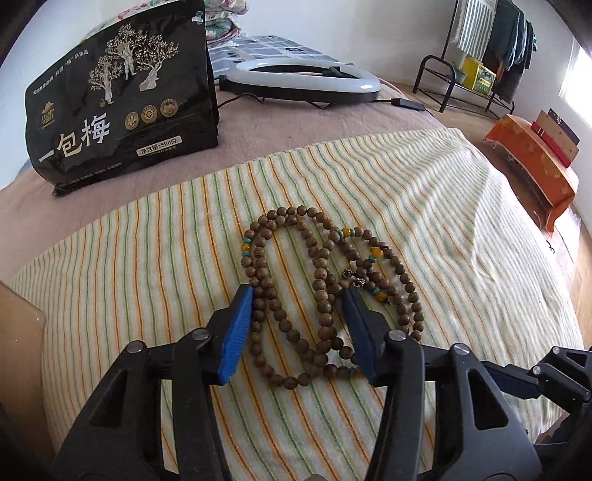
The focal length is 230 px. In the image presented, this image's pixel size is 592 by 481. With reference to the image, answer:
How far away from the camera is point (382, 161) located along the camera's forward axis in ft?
0.633

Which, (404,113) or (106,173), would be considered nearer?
(106,173)

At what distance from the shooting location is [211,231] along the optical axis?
138mm

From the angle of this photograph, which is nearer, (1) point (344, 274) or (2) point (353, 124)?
(1) point (344, 274)

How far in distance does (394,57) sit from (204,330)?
6.672 ft

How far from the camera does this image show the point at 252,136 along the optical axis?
8.30 inches

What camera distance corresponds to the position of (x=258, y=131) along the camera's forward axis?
0.217 m

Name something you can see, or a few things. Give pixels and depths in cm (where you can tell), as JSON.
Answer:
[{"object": "striped towel", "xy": [148, 259], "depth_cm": 12.3}, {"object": "white ring light", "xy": [303, 80]}, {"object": "black snack bag", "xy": [122, 100], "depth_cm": 13.2}]

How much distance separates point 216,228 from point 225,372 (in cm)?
9.6

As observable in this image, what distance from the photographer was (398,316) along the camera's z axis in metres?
0.114

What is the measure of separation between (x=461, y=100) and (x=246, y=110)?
2378 millimetres

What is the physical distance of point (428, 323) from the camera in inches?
4.41

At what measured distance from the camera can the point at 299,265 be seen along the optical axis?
0.423 ft

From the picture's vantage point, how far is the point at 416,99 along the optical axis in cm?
127.7

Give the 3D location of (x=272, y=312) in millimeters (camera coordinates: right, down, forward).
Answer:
(-13, 41, 112)

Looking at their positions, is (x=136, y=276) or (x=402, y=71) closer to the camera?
(x=136, y=276)

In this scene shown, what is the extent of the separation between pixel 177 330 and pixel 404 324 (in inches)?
4.88

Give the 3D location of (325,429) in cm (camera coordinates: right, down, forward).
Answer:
(1.4, 9.4, 7.9)
